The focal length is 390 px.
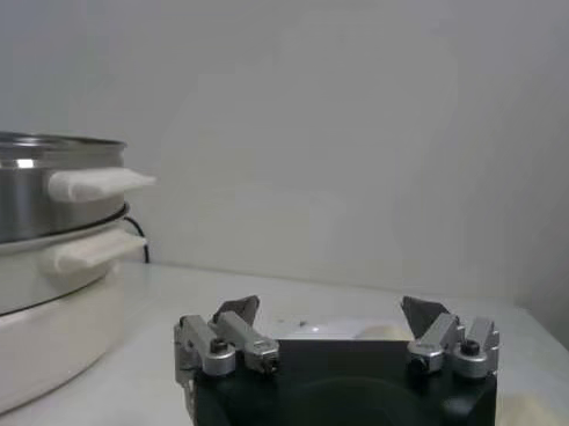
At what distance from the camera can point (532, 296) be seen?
1.853 ft

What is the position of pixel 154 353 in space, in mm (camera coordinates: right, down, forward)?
(-141, 154, 428)

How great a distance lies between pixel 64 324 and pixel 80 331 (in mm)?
23

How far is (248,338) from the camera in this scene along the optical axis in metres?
0.154

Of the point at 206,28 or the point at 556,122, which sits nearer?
the point at 556,122

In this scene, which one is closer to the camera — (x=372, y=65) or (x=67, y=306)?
(x=67, y=306)

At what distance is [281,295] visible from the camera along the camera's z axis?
61.0 centimetres

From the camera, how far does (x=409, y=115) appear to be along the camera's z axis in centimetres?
56.0

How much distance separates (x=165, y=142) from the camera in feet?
2.170

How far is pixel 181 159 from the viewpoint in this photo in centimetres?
65.9

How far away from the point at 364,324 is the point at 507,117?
0.361m

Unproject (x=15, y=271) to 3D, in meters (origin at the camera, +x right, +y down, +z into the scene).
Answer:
(-0.199, 0.044, 0.299)

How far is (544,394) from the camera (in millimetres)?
390

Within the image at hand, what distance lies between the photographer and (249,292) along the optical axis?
61.4 cm

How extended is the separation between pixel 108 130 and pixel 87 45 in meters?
0.140

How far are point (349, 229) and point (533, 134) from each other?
0.992 feet

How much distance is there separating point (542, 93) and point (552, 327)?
0.357 m

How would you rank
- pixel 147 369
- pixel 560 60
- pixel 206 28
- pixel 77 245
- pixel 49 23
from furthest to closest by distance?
pixel 49 23, pixel 206 28, pixel 560 60, pixel 147 369, pixel 77 245

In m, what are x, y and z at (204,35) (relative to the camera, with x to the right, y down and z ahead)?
(-0.124, -0.279, 0.615)

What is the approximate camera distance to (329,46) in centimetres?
57.2

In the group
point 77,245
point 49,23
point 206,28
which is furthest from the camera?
point 49,23

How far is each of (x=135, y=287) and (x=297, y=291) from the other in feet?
0.821
